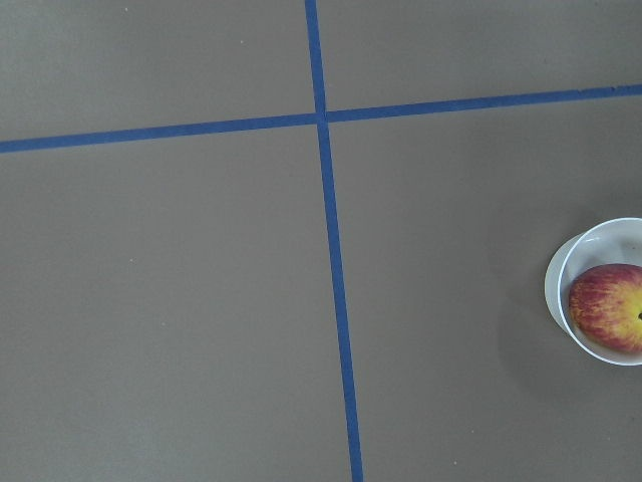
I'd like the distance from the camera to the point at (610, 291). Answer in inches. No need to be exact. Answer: 14
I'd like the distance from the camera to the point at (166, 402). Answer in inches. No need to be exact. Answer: 16
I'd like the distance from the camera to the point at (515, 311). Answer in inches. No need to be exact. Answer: 16
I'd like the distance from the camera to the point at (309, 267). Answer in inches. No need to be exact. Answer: 16
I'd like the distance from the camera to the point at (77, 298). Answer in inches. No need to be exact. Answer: 16
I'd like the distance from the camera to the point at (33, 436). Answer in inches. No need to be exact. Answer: 16
